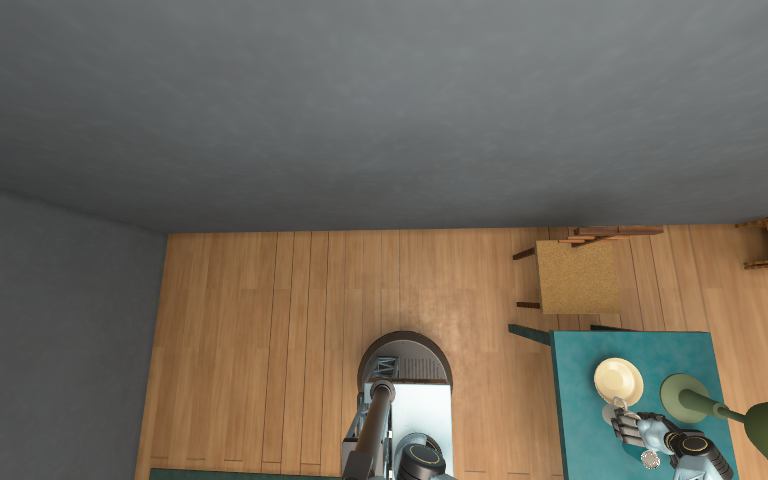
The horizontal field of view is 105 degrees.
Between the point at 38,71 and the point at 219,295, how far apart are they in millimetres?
1916

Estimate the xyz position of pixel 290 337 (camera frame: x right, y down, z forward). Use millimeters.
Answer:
(-703, 734, 2254)

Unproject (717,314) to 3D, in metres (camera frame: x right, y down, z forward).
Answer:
(2.285, 0.510, 2.052)

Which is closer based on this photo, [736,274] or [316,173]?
[316,173]

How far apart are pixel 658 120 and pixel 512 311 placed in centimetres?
154.2

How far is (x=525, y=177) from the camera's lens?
1.323 meters

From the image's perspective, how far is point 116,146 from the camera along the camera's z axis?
1053mm

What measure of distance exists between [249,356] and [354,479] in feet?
7.054

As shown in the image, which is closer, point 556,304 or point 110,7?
point 110,7

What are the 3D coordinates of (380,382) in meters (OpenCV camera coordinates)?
(-0.012, 0.497, 1.045)

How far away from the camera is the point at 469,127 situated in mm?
934

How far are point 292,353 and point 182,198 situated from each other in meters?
1.300

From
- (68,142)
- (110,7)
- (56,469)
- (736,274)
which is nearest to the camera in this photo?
(110,7)

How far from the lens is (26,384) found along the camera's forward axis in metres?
1.556

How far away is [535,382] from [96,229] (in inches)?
120.94

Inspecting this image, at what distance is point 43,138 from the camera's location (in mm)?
1001

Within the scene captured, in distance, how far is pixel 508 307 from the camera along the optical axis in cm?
217.0

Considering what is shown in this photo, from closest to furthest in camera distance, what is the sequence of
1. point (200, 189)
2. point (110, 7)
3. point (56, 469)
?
point (110, 7)
point (200, 189)
point (56, 469)

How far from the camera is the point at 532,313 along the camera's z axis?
214.9cm

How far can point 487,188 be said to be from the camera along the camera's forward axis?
4.780 ft

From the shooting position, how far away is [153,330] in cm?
233.4

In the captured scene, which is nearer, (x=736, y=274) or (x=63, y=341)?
(x=63, y=341)

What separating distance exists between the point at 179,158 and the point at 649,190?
212.3 cm
